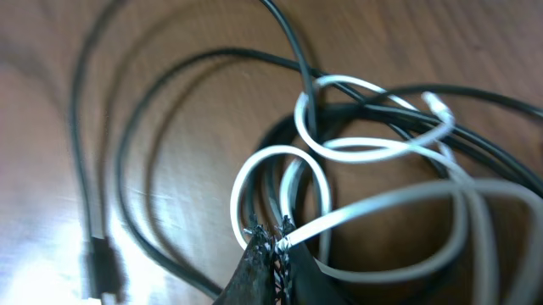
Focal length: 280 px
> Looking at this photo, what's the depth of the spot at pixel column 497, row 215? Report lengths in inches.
5.3 in
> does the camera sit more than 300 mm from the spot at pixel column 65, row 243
No
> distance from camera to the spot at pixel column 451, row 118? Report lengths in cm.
14.6 cm
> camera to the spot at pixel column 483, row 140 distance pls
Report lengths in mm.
141 mm
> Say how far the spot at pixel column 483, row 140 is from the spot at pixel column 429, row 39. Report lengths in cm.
6.7 cm
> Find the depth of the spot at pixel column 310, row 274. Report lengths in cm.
6.2 cm
